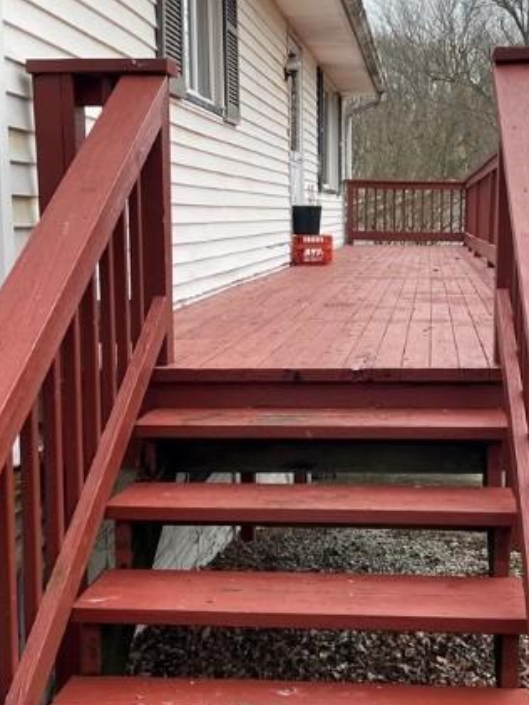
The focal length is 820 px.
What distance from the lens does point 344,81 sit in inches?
490

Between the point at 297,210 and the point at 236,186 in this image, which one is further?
the point at 297,210

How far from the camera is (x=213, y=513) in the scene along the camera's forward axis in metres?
2.35

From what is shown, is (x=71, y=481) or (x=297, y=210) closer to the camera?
(x=71, y=481)

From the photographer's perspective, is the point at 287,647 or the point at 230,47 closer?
the point at 287,647

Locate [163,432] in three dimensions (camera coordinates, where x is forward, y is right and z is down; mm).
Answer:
(2588, -309, 249)

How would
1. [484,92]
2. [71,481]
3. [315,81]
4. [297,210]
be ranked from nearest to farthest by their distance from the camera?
[71,481], [297,210], [315,81], [484,92]

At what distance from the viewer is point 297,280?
678 centimetres

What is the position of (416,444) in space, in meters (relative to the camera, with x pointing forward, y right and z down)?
(2.53, 0.48, 0.29)

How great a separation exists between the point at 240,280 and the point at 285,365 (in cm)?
370

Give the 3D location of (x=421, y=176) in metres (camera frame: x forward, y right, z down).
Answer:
(20.28, 3.97, -4.45)

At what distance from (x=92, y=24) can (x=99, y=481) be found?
219cm

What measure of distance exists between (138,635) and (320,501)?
184 cm

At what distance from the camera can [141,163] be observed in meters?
2.46

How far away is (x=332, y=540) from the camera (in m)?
5.62

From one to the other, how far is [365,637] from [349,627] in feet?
6.49

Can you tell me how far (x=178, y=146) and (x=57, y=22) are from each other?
5.14ft

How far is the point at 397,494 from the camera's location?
2424 mm

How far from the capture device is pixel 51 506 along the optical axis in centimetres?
205

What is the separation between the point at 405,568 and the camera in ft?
17.0

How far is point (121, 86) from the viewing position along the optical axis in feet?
8.31

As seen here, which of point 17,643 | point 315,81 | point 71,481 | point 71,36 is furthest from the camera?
point 315,81

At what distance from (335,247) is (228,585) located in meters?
10.7
